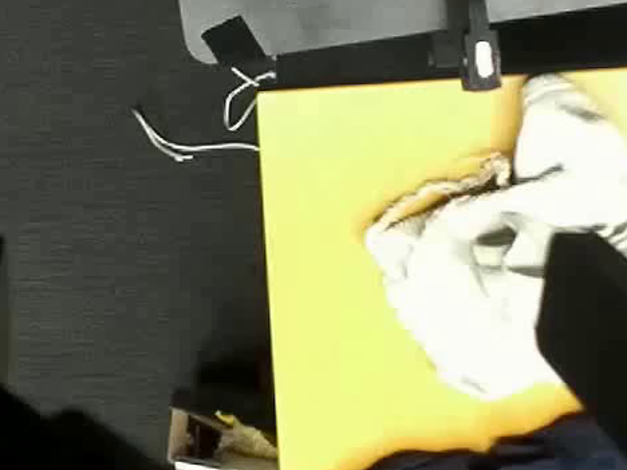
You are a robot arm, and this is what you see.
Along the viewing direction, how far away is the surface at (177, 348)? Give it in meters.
Looking through the camera, the surface at (177, 348) is about 1.709 m away.
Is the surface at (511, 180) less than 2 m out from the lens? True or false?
True
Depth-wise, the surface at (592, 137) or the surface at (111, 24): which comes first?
Comparing the surface at (592, 137) with the surface at (111, 24), the nearer to the camera is the surface at (592, 137).
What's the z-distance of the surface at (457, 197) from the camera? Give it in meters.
The surface at (457, 197) sits 0.813 m from the camera.
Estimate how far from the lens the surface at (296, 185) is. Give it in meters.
The camera is separated from the surface at (296, 185) by 0.811 m.
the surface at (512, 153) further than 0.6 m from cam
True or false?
True
